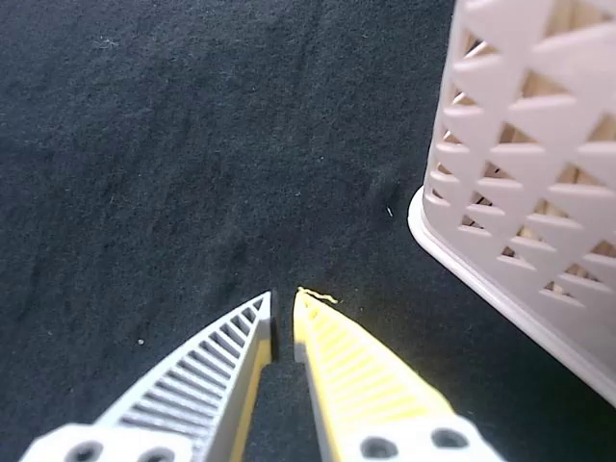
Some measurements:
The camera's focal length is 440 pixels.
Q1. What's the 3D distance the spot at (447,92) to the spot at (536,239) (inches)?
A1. around 2.0 in

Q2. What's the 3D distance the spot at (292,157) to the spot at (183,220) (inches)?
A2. around 2.3 in

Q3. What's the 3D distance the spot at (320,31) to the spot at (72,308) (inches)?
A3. around 7.1 in

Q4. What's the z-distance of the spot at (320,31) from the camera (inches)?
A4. around 9.1 in

